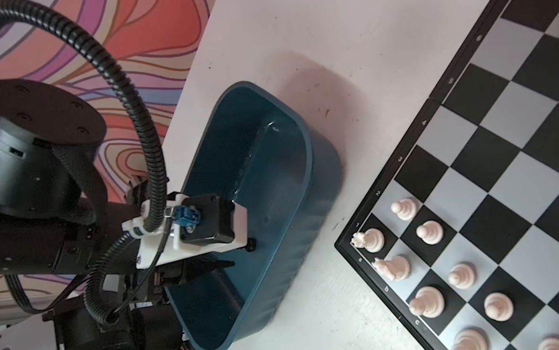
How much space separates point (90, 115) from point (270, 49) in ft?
0.79

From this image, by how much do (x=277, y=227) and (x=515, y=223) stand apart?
23.2 cm

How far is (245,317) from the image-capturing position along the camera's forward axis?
0.963 feet

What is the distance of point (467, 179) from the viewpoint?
0.21 meters

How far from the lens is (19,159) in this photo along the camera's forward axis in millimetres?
202

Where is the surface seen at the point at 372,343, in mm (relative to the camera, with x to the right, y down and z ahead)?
(81, 137, 259)

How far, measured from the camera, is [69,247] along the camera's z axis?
0.833ft

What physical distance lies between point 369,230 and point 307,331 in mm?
128

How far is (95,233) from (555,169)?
1.058 ft

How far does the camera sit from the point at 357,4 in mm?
326

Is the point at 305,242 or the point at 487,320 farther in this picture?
the point at 305,242

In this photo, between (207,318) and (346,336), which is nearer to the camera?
(346,336)

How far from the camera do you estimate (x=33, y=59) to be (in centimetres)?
51.3

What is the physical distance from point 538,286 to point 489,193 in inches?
2.40

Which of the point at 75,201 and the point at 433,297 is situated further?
the point at 75,201

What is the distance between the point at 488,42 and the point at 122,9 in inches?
20.43

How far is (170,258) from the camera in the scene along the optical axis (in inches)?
10.20

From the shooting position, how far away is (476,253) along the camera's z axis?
0.652 feet

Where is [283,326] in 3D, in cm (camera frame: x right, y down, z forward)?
(0.6, 15.3, 33.6)

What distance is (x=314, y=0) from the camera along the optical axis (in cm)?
37.2

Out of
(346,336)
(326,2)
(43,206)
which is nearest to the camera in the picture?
(43,206)

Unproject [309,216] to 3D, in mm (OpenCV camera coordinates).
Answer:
(29, 36, 284)

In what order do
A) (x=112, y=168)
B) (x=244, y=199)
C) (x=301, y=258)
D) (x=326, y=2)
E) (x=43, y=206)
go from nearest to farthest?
(x=43, y=206), (x=301, y=258), (x=326, y=2), (x=244, y=199), (x=112, y=168)
